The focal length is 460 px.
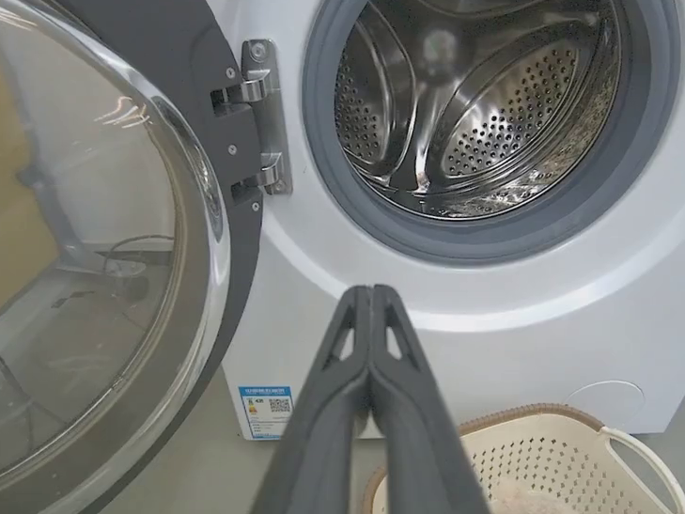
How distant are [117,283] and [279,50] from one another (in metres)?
0.237

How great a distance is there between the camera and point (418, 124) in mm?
790

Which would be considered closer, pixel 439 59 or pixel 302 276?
pixel 302 276

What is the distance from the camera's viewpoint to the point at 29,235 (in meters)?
0.268

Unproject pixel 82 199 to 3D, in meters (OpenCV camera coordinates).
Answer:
(-0.151, -0.033, 0.275)

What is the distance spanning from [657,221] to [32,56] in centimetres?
53.1

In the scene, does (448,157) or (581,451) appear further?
(448,157)

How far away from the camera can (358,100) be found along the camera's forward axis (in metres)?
0.766

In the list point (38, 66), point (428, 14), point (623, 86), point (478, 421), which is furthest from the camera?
point (428, 14)

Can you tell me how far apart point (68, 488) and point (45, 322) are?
0.102 metres

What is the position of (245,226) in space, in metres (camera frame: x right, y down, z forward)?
(-0.085, -0.026, 0.408)

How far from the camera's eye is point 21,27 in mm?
210

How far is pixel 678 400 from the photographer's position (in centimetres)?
56.7

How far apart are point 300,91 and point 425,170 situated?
0.450 m

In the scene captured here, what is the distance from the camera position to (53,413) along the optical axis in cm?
31.1

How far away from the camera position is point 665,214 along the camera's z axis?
448 millimetres

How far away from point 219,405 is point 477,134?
0.629m

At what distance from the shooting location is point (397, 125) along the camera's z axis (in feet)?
2.610

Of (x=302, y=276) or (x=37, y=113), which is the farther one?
(x=302, y=276)

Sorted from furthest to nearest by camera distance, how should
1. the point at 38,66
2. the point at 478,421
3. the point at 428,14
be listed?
the point at 428,14
the point at 478,421
the point at 38,66

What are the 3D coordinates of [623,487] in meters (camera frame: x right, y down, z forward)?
(0.305, 0.252, 0.461)

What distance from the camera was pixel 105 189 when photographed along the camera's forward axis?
0.913 ft

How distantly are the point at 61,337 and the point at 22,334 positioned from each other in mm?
23
